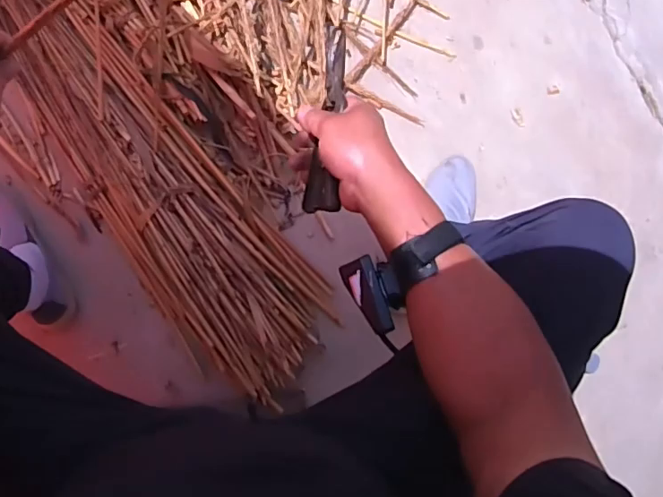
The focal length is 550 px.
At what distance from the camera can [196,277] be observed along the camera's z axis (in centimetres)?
79.1

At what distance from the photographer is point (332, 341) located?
0.876 metres

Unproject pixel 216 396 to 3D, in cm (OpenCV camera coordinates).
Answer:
(-17.2, 24.3, 86.0)

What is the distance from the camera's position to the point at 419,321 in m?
0.436

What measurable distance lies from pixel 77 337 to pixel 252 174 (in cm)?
39.0

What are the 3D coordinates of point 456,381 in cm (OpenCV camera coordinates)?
(9.6, 10.1, 39.9)

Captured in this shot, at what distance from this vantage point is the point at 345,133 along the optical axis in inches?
18.91

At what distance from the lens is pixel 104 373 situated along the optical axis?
0.822m

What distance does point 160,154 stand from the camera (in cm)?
80.4

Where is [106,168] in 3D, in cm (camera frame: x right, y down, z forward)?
(-34.2, -11.7, 78.7)

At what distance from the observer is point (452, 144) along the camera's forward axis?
952 mm

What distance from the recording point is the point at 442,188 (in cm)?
87.4

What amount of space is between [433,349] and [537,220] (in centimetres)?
16.5

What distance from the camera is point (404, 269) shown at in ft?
1.472

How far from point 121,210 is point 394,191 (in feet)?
1.657
